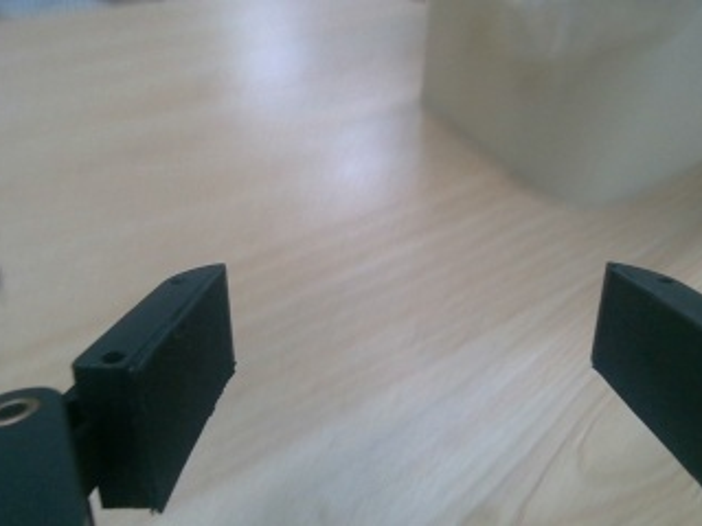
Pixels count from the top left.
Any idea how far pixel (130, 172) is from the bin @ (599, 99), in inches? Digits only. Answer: 9.1
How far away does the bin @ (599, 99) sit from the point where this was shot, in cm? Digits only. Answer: 21.2
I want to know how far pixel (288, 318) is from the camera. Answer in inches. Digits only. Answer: 7.4
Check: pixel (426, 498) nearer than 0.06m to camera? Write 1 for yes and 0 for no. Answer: 0
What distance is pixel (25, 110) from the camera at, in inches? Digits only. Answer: 11.0
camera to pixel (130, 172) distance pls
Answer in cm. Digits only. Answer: 24.6
